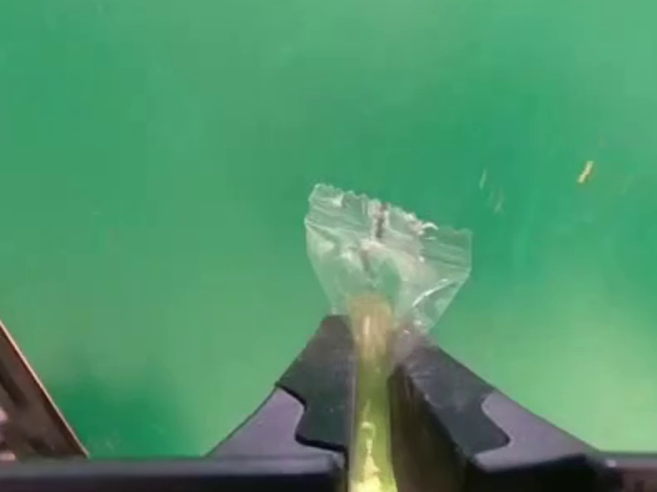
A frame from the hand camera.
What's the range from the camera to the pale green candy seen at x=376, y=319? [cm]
10.3 cm
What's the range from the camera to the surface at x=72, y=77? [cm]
13.7 cm
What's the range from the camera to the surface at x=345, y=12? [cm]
11.6 cm
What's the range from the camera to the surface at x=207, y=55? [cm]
12.6 cm
